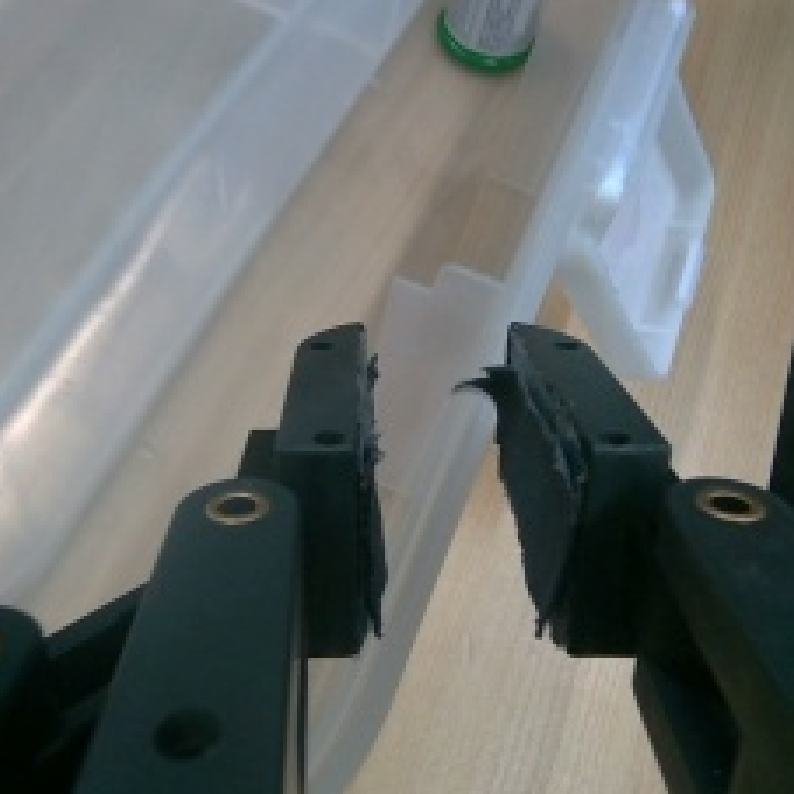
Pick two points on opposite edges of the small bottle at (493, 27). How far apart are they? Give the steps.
Real size ≈ 3.6 cm
Opposite edges: (438, 27), (536, 27)
Size in pixels = 536 - 438 = 98 px
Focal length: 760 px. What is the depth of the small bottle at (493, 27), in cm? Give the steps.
Distance = focal length · real size / size in pixels = 760 · 3.6 / 98 = 27.9 cm
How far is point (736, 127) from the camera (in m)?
0.30
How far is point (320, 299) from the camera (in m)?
0.24
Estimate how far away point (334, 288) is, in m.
0.24
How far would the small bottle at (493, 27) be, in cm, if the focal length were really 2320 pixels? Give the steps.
Distance = focal length · real size / size in pixels = 2320 · 3.6 / 98 = 85.2 cm
